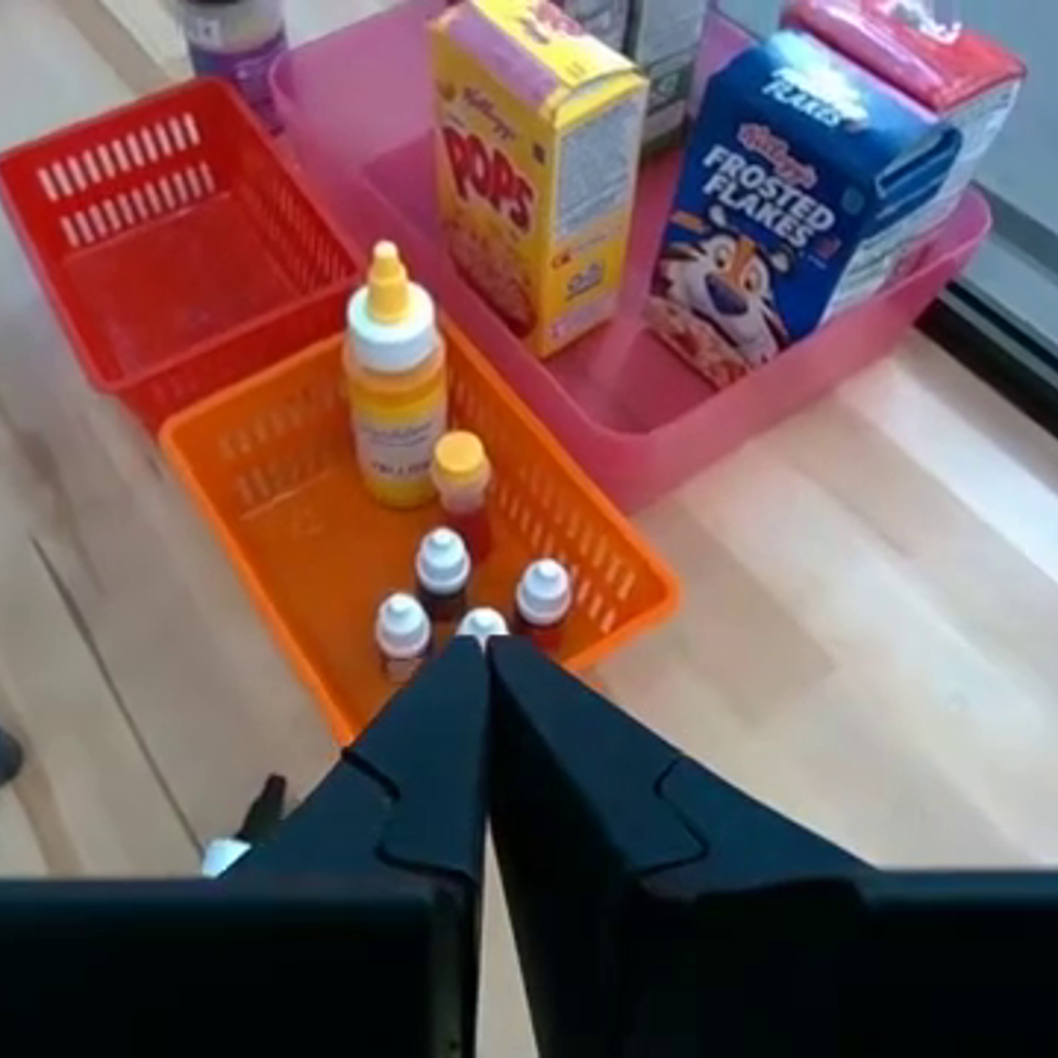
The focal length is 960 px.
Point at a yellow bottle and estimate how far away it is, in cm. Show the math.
Location: (392, 354)
Edges: (348, 374), (445, 374)
Apparent size = 445 − 348 = 97 px
Real size ≈ 3.2 cm
Distance from the camera = focal length × real size ÷ apparent size = 960 × 3.2 ÷ 97 = 31.7 cm
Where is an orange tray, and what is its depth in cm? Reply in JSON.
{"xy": [260, 451], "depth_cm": 36.2}
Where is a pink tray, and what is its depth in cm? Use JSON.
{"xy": [371, 83], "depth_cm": 45.0}
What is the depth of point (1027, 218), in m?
1.52
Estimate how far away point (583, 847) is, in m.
0.07
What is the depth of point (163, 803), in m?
0.33
